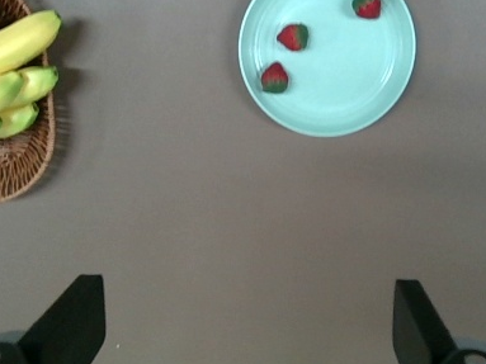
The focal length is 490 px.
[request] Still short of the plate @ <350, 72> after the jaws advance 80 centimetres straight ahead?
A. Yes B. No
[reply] B. No
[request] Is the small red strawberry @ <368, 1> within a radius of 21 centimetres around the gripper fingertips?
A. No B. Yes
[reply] A. No
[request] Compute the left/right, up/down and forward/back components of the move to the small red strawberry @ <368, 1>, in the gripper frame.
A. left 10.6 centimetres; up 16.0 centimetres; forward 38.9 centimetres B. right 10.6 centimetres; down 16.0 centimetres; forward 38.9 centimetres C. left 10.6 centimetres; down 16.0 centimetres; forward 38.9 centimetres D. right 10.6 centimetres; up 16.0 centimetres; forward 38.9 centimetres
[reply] D. right 10.6 centimetres; up 16.0 centimetres; forward 38.9 centimetres
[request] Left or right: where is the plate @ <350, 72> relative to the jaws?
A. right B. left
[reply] A. right
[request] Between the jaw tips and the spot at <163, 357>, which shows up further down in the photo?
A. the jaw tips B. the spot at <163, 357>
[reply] B. the spot at <163, 357>
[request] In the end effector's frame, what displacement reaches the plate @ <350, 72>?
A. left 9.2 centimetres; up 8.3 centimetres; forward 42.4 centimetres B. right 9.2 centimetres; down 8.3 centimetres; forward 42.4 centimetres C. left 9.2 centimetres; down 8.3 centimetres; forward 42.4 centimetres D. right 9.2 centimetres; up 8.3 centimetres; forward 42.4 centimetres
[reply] D. right 9.2 centimetres; up 8.3 centimetres; forward 42.4 centimetres
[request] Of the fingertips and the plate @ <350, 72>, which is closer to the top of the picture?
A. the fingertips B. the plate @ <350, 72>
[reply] B. the plate @ <350, 72>
